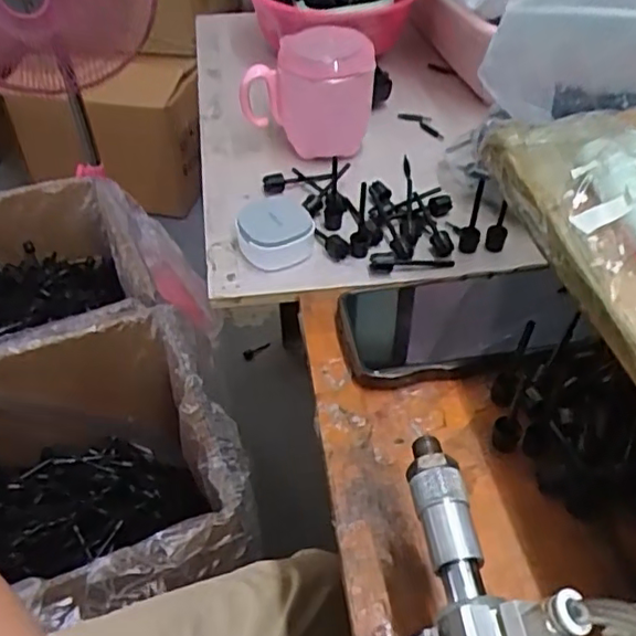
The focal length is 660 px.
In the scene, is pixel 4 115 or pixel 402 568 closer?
pixel 402 568

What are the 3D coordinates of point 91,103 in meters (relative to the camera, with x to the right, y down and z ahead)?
(-0.507, -0.479, 1.484)

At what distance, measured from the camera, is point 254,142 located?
59.0 centimetres

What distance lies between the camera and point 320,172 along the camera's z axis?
1.868 ft

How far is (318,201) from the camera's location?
0.532 meters

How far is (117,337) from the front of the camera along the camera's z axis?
0.817 meters

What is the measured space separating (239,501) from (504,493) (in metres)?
0.337

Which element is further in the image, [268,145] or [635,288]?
[268,145]

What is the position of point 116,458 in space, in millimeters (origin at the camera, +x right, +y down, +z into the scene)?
(-281, 197, 928)

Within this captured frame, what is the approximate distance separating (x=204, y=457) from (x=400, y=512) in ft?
1.213

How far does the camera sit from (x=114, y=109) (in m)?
1.462

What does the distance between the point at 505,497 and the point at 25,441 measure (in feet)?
2.270

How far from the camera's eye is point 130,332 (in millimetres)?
816

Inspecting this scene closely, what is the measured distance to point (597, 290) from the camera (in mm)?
283

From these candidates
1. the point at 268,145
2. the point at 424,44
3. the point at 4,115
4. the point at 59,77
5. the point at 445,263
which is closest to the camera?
the point at 445,263

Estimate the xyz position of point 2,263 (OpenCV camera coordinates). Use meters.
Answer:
(-0.497, -0.086, 1.049)

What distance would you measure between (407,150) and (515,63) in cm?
21.2

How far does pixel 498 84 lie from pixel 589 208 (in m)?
0.140

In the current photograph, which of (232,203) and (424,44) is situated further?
(424,44)

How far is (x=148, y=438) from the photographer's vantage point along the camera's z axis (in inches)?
36.17

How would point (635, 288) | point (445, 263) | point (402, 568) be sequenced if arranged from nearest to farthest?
point (635, 288) < point (402, 568) < point (445, 263)

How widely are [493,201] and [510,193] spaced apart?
21.1 centimetres

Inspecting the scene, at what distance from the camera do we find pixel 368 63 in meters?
0.513
